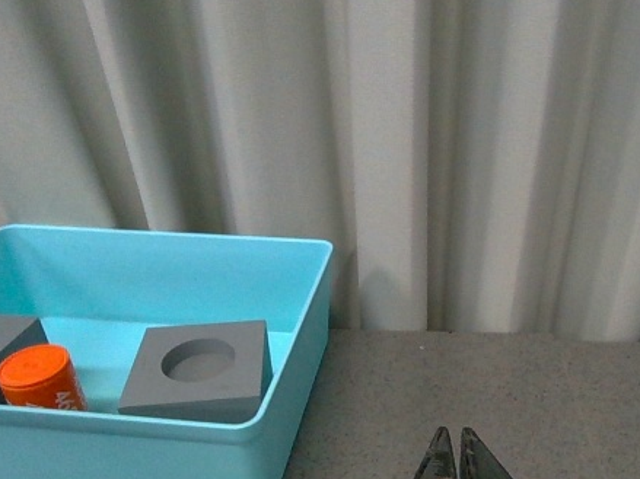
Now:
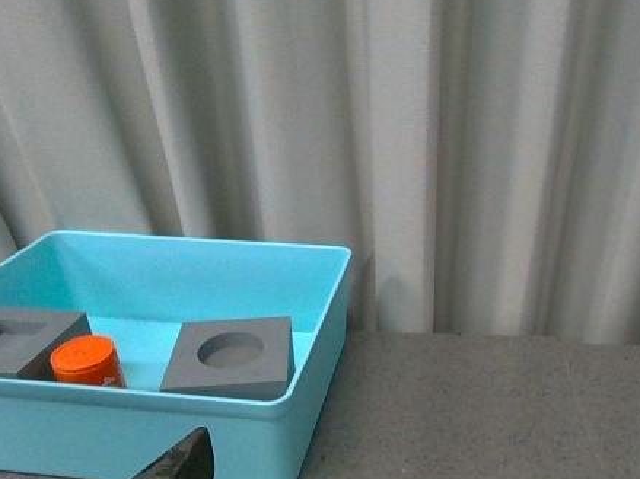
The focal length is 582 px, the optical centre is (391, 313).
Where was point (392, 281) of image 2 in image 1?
[377, 276]
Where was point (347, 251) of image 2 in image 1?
[328, 245]
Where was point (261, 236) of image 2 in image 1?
[234, 229]
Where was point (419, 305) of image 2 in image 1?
[407, 301]
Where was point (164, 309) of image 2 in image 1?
[128, 308]
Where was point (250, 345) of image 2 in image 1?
[220, 353]
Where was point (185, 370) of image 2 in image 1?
[147, 384]
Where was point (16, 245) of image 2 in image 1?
out of view
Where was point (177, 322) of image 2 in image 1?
[141, 324]
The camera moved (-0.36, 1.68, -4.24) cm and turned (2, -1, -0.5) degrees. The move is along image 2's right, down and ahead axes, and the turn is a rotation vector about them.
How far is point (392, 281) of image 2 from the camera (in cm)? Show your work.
In image 1: (377, 276)
Lens distortion: small
Without the rotation = (377, 276) rotated by (-2, 1, 0.5) degrees = (387, 296)
Disparity in y = 296 - 281 = 15 px
Pixels from centre = 296 - 313 = -17 px
Depth = (focal length * move down - pixels from centre * move ahead) / disparity = (582 * 1.68 - (-17) * (-4.24)) / 15 = (977.76 - 72.08) / 15 = 905.68 / 15 = 60.4 cm
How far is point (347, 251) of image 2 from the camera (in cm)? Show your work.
In image 1: (328, 245)
Lens distortion: small
Without the rotation = (328, 245) rotated by (-2, 1, 0.5) degrees = (339, 265)
Disparity in y = 265 - 251 = 14 px
Pixels from centre = 265 - 313 = -48 px
Depth = (focal length * move down - pixels from centre * move ahead) / disparity = (582 * 1.68 - (-48) * (-4.24)) / 14 = (977.76 - 203.52) / 14 = 774.24 / 14 = 55.3 cm
